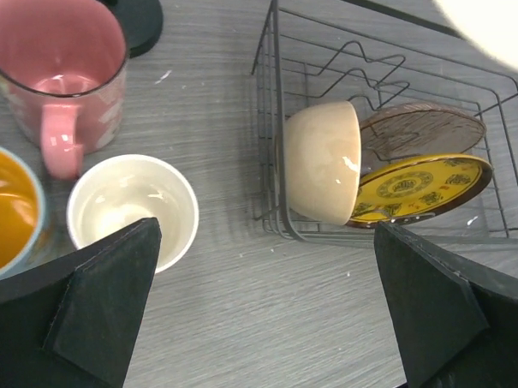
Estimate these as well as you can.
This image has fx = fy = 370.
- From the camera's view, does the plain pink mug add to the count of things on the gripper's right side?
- No.
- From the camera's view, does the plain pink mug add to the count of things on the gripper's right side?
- No.
